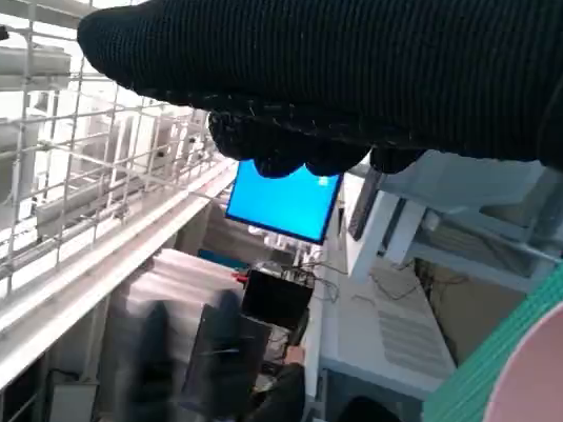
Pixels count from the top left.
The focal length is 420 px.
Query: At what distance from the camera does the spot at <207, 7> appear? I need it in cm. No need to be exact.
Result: 7cm
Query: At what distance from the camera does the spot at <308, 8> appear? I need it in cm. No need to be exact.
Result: 6cm
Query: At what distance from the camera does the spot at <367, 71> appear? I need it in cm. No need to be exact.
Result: 6cm
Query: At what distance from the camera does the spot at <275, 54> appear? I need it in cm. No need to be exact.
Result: 7cm
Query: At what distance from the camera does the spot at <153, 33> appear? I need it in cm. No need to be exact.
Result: 7cm
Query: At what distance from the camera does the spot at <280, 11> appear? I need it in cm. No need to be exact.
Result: 7cm
